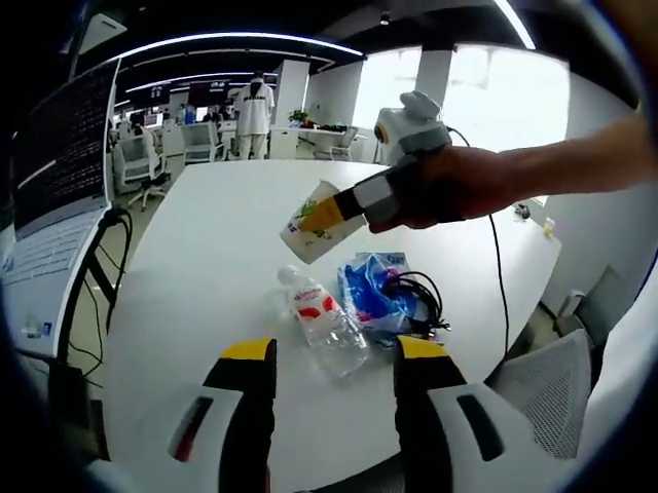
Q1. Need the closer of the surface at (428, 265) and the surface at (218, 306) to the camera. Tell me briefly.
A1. Pretty sure it's the surface at (218, 306).

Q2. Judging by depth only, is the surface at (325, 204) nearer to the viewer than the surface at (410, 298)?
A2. yes

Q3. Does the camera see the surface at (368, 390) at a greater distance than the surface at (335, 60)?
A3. no

